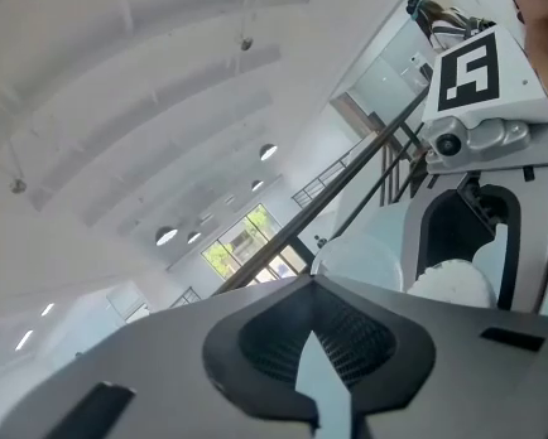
- point (349, 174) depth (from camera) (m): 1.1
- point (203, 256) vs point (482, 227) farther: point (203, 256)
- nearest to cam (point (484, 133)|point (216, 126)): point (484, 133)
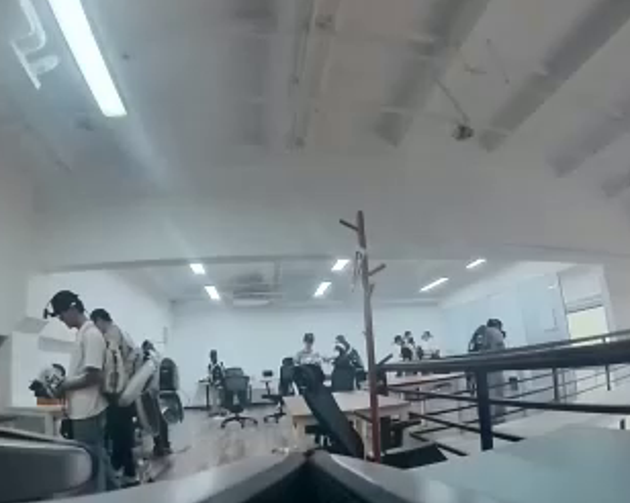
- point (228, 107) depth (from camera) (m): 3.0
- point (64, 461) vs point (457, 297) farther: point (457, 297)
- nearest to cam (point (434, 93)|point (305, 56)): point (305, 56)
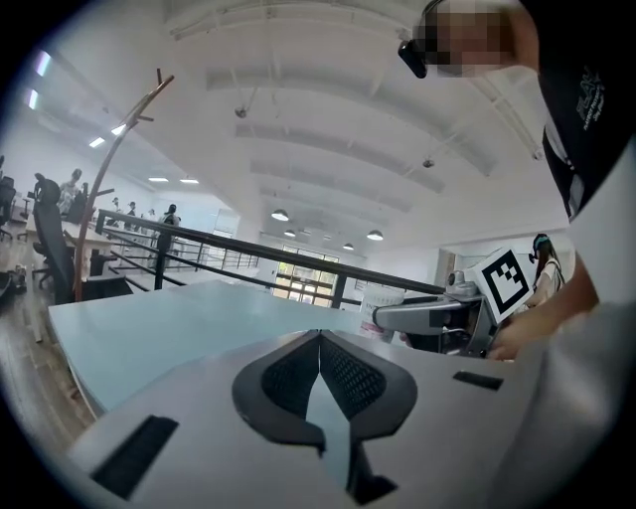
- point (372, 171) depth (from camera) (m): 3.5
- point (375, 333) vs point (249, 198) farther: point (249, 198)
- nearest to cam (point (320, 340)|point (221, 130)): point (320, 340)
